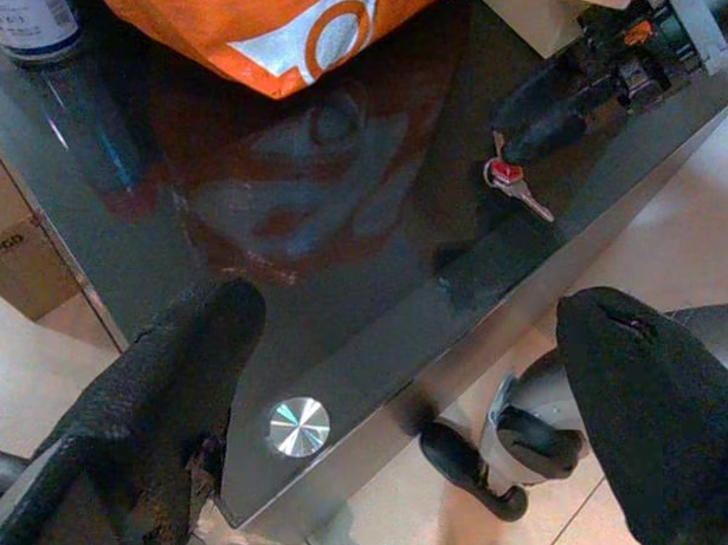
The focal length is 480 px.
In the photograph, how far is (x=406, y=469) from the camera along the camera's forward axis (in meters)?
0.730

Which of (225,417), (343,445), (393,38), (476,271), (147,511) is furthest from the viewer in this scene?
(393,38)

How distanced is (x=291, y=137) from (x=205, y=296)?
0.873ft

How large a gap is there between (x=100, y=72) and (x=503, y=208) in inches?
12.17

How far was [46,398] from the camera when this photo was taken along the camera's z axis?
751 mm

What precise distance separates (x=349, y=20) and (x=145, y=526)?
1.071 feet

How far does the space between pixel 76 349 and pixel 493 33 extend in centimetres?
78.8

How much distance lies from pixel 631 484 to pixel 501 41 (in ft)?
1.310

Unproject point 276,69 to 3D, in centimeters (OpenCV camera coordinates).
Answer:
(-5.8, -13.4, 31.4)

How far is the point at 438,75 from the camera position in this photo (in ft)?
1.215

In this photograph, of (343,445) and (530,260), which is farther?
(530,260)

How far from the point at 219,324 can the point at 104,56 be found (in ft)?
1.215

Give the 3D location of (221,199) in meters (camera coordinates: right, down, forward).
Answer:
(-0.090, -0.046, 0.302)

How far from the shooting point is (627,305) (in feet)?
0.279

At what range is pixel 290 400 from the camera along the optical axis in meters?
0.237

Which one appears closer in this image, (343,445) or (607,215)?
(343,445)

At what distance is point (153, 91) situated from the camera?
13.55 inches

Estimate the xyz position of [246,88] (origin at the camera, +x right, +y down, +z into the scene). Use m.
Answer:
(-0.086, -0.135, 0.349)

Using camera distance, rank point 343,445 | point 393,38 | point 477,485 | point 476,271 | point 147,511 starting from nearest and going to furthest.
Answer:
point 147,511, point 343,445, point 476,271, point 393,38, point 477,485

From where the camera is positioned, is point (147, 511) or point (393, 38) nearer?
point (147, 511)

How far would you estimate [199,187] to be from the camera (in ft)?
1.003

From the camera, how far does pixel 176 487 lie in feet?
0.220

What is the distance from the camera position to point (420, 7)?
0.374m
